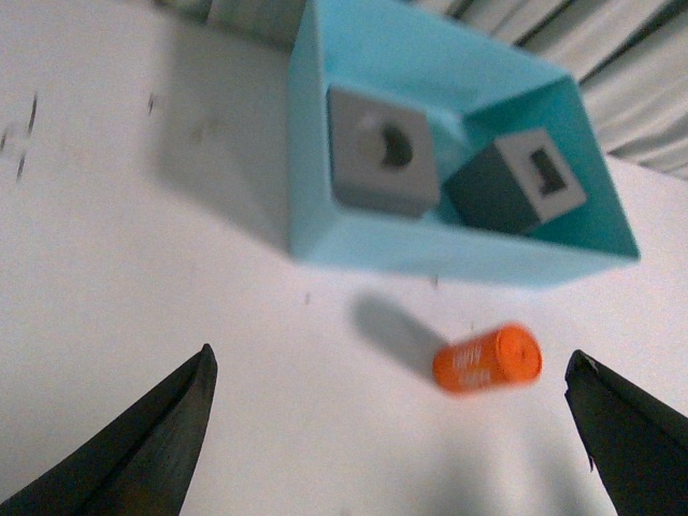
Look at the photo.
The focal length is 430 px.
> Now find how far the cylinder at column 484, row 360 is from the spot at pixel column 346, row 174.
17.2 centimeters
> the spot at pixel column 214, row 334 vs the spot at pixel column 390, row 276, which is further away
the spot at pixel column 390, row 276
> Say the depth of the cylinder at column 484, row 360.
32.1 centimeters
> I'm trying to figure out if the spot at pixel column 48, row 360 or the spot at pixel column 63, row 110 is closer to the camera. Which?
the spot at pixel column 48, row 360
> What's the z-distance of the spot at pixel column 346, row 174 from the camera?
30.8 centimeters
> is the spot at pixel column 166, row 325 further away than 50 centimeters from cam
Return a boolean.
false
> camera to the spot at pixel column 225, row 423 distance pls
29.1 centimeters
